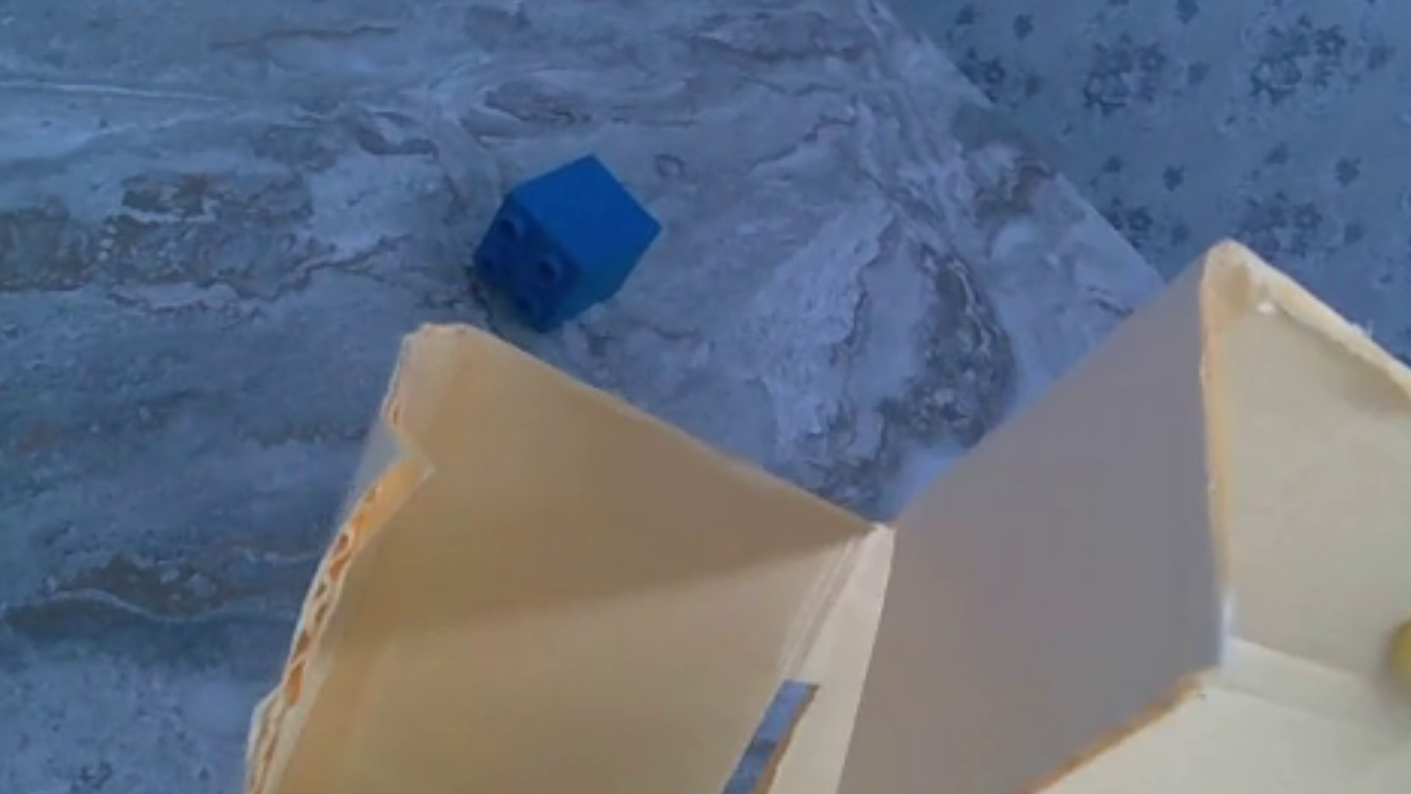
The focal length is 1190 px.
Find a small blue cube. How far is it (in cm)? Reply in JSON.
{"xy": [564, 240], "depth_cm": 33.8}
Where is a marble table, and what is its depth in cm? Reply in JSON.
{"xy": [98, 122], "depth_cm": 31.4}
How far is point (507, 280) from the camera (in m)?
0.352
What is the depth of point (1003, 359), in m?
0.484
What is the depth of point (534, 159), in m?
0.398
